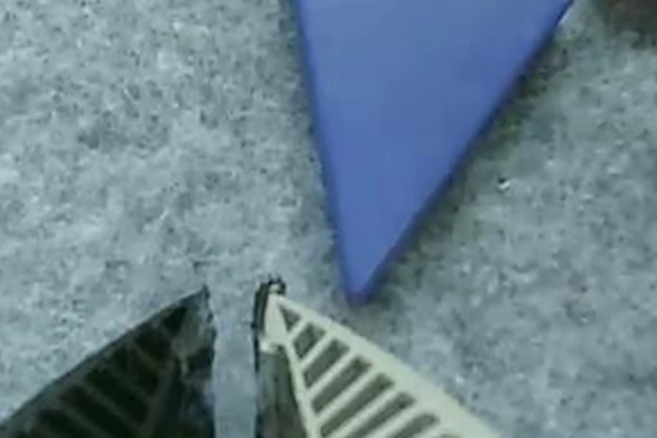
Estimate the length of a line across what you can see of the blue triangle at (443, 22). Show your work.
Physical size ~ 3.3 cm
Edges: (302, 49), (567, 0)
Size in the image = sqrt((567 - 302)**2 + (49 - 0)**2) = 269 px
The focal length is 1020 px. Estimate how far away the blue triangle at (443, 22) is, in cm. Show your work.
Depth = focal length * physical size / size in the image = 1020 * 3.3 / 269 = 12.5 cm
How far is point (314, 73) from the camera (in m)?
0.126
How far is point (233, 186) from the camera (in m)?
0.135
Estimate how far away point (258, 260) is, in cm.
13.4
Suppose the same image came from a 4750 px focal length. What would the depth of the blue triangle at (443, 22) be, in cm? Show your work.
Depth = focal length * physical size / size in the image = 4750 * 3.3 / 269 = 58.3 cm
